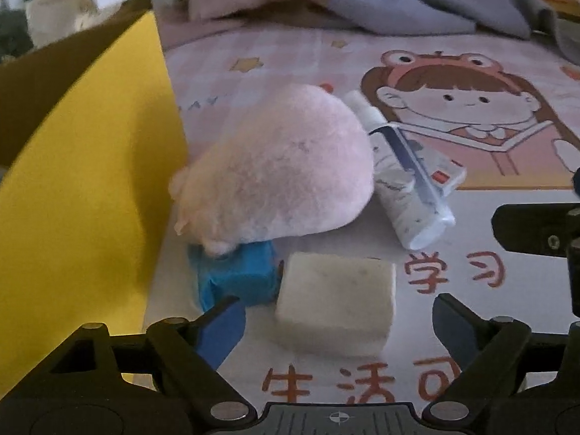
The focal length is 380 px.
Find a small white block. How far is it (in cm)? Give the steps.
Pixel: (335, 307)
Opposite edges: (277, 299), (394, 311)
Apparent size = sqrt((394 - 277)^2 + (311 - 299)^2) = 118 px
Actual size: about 5.2 cm
Distance from the camera = focal length * actual size / apparent size = 380 * 5.2 / 118 = 16.7 cm
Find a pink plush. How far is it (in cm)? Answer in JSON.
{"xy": [293, 170], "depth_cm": 16.5}
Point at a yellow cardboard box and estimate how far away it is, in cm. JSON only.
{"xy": [81, 120], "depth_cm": 12.9}
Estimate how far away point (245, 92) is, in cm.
33.0
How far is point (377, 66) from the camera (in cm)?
36.6
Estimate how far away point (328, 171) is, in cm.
17.0
